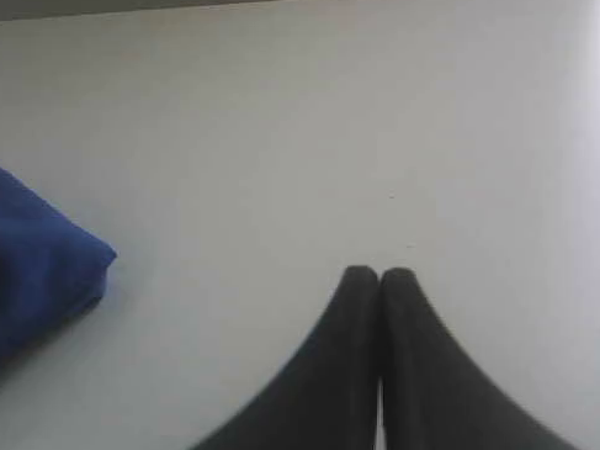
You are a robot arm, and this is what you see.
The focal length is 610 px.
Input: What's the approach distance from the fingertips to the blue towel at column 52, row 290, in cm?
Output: 17
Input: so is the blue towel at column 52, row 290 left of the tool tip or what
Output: yes
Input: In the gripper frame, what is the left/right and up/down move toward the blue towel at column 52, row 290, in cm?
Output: 16 left, 10 down
